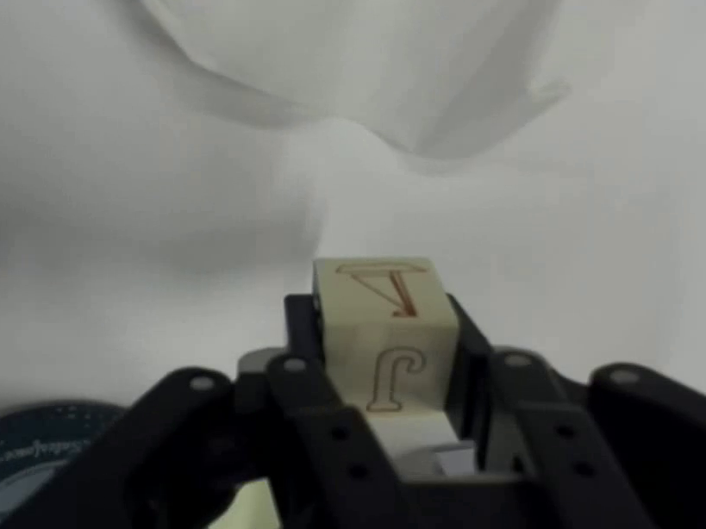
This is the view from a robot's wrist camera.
<question>Suppose someone exchanges the positions of the speckled dark-teal mug seen at (x=4, y=459) and the cube seen at (x=384, y=306); where would the cube seen at (x=384, y=306) sit relative to the speckled dark-teal mug seen at (x=4, y=459) in the photo, left or right?</question>
<answer>left</answer>
<question>If the camera pans left, does the speckled dark-teal mug seen at (x=4, y=459) leave the frame later or earlier than whatever is at the centre right now?</question>
<answer>later</answer>
<question>Picture a shutter sliding up over the image from the bottom. Which gets covered first: the cube seen at (x=384, y=306) or the speckled dark-teal mug seen at (x=4, y=459)?</question>
<answer>the speckled dark-teal mug</answer>
